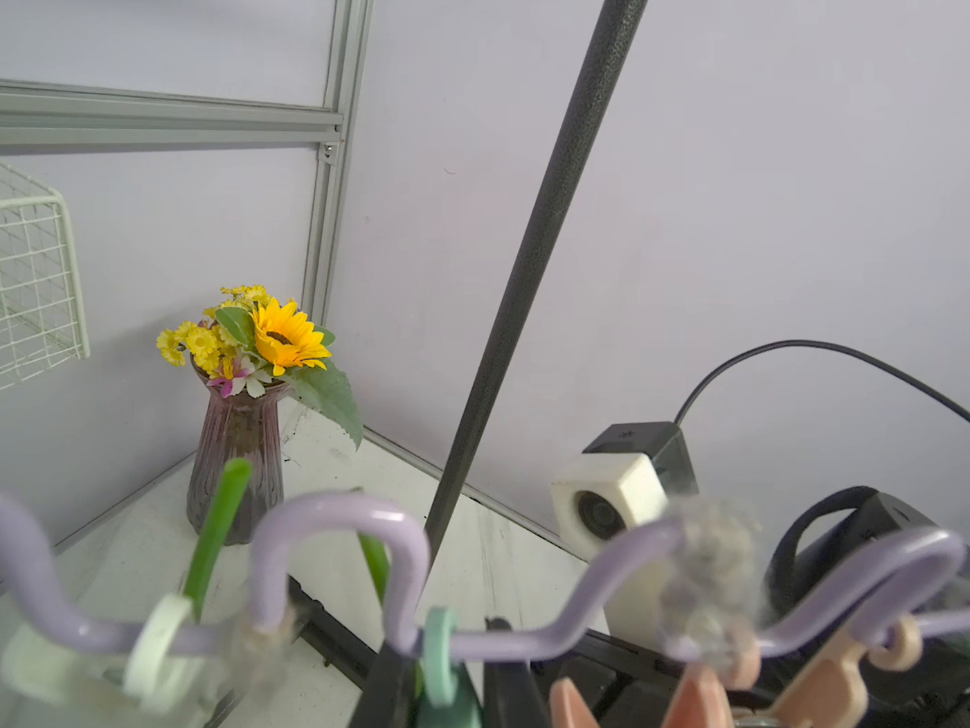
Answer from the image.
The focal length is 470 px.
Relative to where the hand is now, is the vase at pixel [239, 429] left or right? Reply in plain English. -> To line up with the vase at pixel [239, 429], the gripper must shift left.
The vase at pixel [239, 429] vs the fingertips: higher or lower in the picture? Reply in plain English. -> The vase at pixel [239, 429] is higher in the picture.
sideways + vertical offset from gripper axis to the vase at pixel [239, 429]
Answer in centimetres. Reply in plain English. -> Aligning the claw with the vase at pixel [239, 429] in the gripper's own frame takes 21.5 centimetres left and 16.5 centimetres down.
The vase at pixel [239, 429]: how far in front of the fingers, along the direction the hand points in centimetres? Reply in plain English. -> Along the tool axis, the vase at pixel [239, 429] sits beyond the tool tip by 33.8 centimetres.
